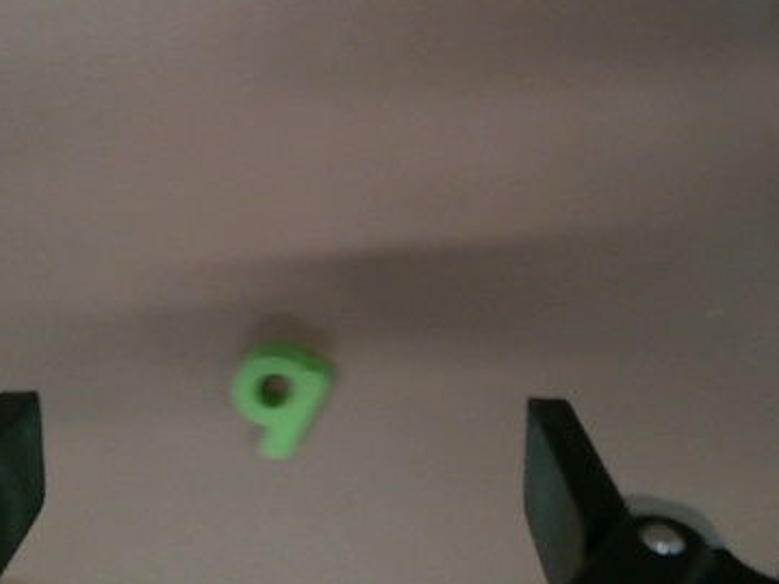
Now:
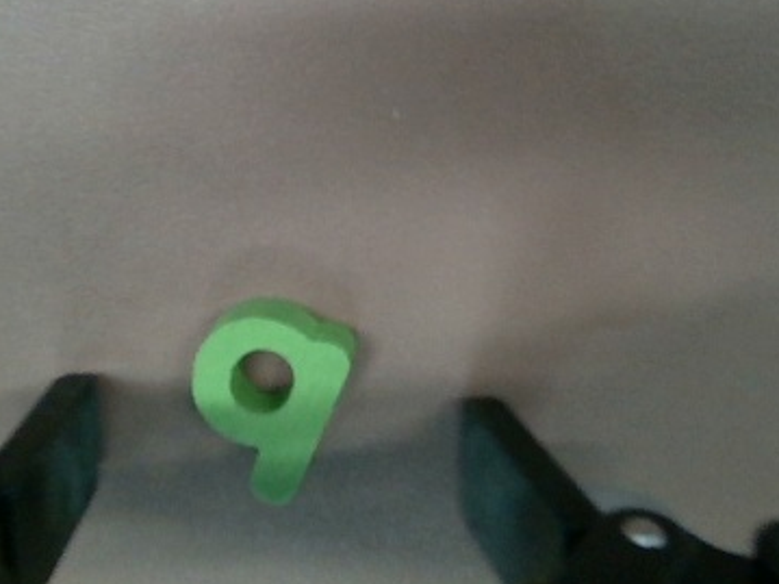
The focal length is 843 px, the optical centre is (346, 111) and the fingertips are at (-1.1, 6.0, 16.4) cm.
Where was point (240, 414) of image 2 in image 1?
[256, 406]
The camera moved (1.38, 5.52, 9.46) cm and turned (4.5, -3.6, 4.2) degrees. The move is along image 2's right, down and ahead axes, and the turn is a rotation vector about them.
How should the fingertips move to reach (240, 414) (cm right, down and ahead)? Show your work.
Match in image 1: (256, 406)
Lens distortion: small
Corrected for the turn = (256, 406) rotated by (-4.5, 3.6, -4.2) degrees = (332, 485)
Shift in x = 332 - 240 = 92 px
Pixels from centre = 332 - 346 = -14 px
Depth = (focal length * move right - pixels from centre * move ahead) / shift = (843 * 1.38 - (-14) * 9.46) / 92 = (1163.34 - (-132.44)) / 92 = 1295.78 / 92 = 14.1 cm
Right of the camera = (x - centre x) * depth / focal length = (240 - 346) * 14.1 / 843 = -1.8 cm
Down from the camera = (y - centre y) * depth / focal length = (414 - 111) * 14.1 / 843 = 5.1 cm
Offset = (right, down, depth) - fingertips = (-1.8, 5.1, 14.1) - (-1.1, 6.0, 16.4) = (-0.7, -0.9, -2.3) cm
Is that point where the fingertips would close? maybe
